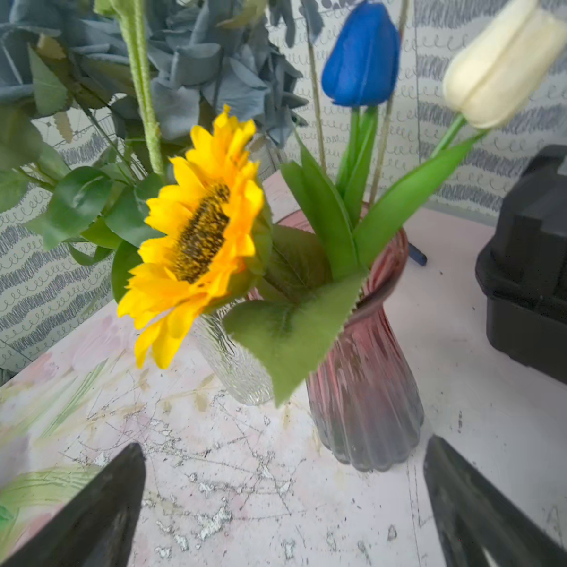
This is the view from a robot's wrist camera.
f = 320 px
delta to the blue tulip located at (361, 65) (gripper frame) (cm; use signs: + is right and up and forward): 3.8, 10.5, 11.7
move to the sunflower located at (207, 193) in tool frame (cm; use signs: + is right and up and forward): -3.3, 5.6, 7.8
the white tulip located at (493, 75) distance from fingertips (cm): 15.6
